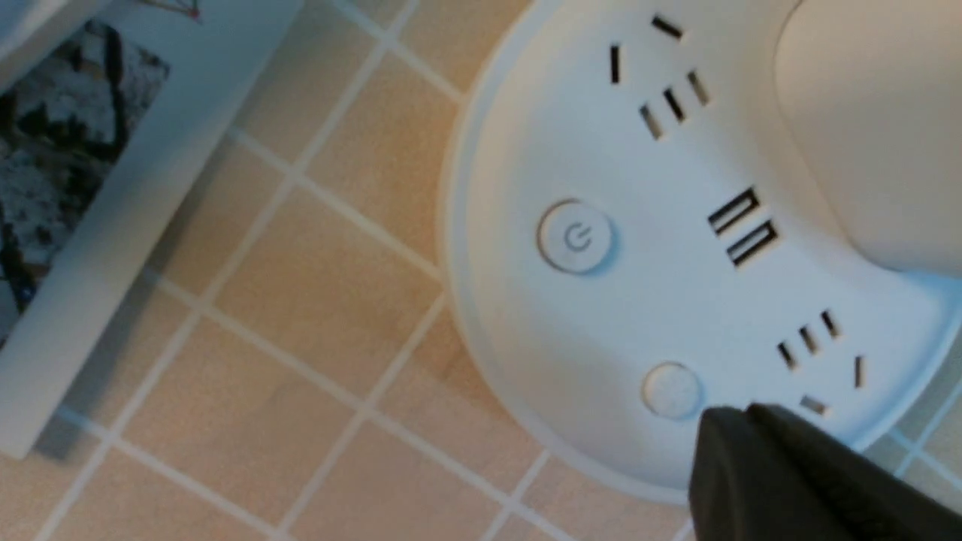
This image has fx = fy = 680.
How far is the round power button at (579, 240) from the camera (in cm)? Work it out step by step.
Real size ≈ 1.6 cm
Edge pixels: (541, 221), (607, 254)
Size in pixels = sqrt((607 - 541)^2 + (254 - 221)^2) = 74 px
Distance from the camera = focal length * real size / size in pixels = 680 * 1.6 / 74 = 14.7 cm
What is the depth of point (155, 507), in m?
0.172
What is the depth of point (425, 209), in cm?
17.3
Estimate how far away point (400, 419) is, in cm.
18.0
